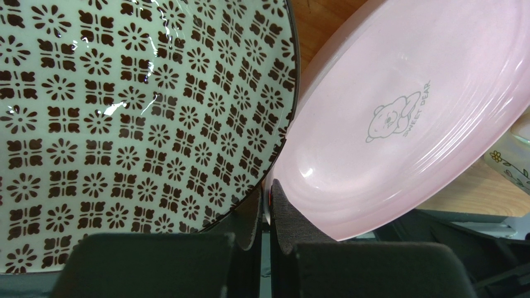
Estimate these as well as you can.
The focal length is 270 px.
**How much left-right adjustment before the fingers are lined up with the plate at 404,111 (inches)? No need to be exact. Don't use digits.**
Four inches right

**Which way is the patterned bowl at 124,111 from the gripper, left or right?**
Left

